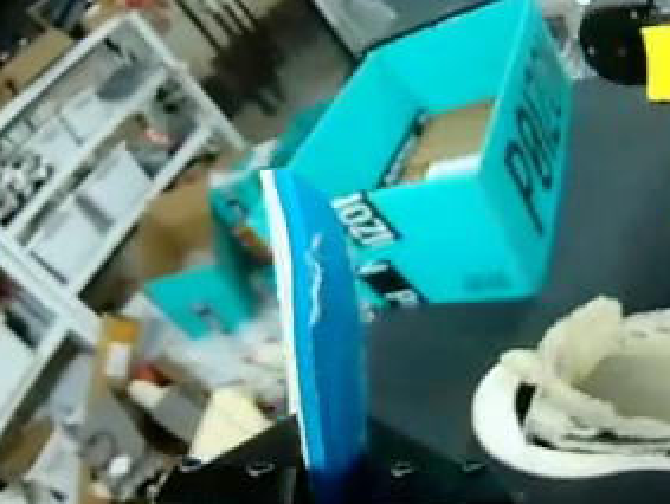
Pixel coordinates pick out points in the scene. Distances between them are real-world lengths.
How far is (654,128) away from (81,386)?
90.14 inches

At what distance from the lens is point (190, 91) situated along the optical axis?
2.284m

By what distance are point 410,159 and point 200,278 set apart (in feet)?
3.428

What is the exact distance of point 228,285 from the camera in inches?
65.33

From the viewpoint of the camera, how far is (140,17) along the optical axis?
2.105 meters

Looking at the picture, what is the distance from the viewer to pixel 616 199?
46.8cm

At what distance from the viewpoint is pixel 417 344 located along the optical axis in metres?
0.506

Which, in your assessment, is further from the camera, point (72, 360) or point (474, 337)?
point (72, 360)

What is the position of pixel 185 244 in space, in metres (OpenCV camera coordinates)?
(-0.564, -0.026, 1.837)

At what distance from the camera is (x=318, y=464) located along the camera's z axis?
9.2 centimetres

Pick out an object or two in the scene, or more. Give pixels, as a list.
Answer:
- blue insole (320, 372)

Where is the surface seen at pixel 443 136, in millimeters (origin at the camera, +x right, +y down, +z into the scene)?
(170, -181, 754)

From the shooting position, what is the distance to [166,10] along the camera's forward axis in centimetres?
233.5

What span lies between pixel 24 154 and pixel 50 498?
4.936 feet

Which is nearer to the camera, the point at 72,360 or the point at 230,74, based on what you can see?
the point at 72,360

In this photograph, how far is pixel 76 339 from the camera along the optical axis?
81.00 inches

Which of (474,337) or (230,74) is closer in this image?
(474,337)

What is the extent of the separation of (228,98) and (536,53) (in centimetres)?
250.5
